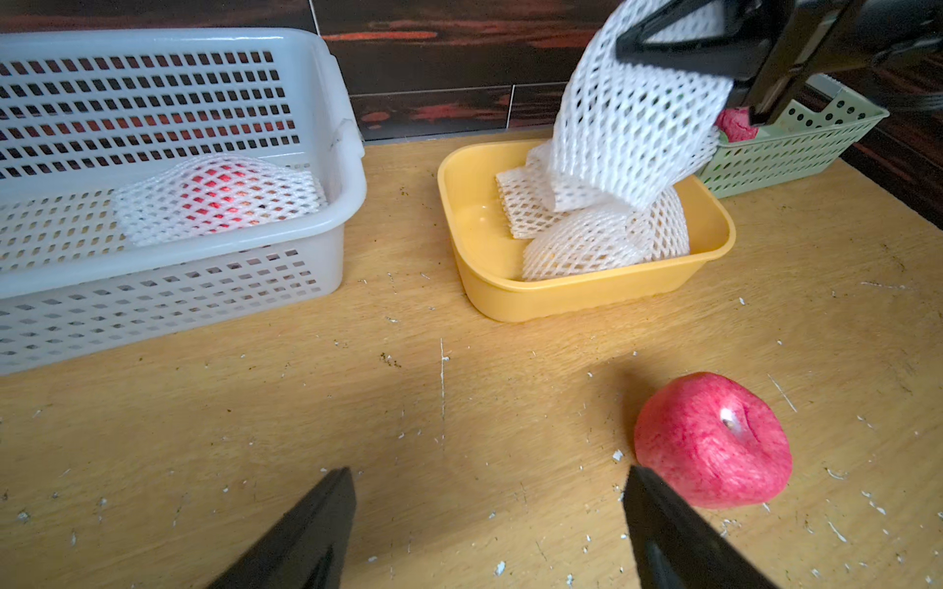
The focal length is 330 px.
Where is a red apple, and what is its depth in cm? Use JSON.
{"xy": [712, 442], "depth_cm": 17.9}
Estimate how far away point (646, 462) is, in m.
0.21
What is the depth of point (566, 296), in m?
0.25
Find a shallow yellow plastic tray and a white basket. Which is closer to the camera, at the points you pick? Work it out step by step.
Shallow yellow plastic tray: pixel (489, 252), depth: about 32.0 cm
White basket: pixel (116, 103), depth: about 28.4 cm
Depths: 28.4 < 32.0
Closer: white basket
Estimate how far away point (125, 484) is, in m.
0.20
